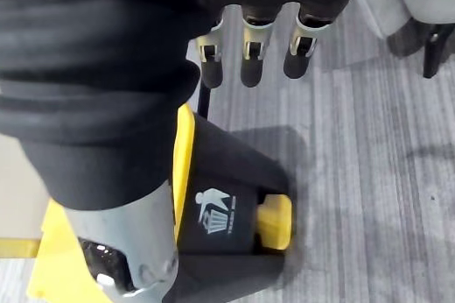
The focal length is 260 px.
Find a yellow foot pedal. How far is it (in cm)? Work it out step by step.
Location: (275, 212)
Edge pixels: (274, 194), (274, 249)
Span in pixels = 249 - 194 = 55 px
True span ≈ 12.8 cm
Distance = focal length × true span / span in pixels = 260 × 12.8 / 55 = 60.5 cm
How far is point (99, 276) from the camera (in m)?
0.068
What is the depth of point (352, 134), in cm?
65.3
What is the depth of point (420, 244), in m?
0.504
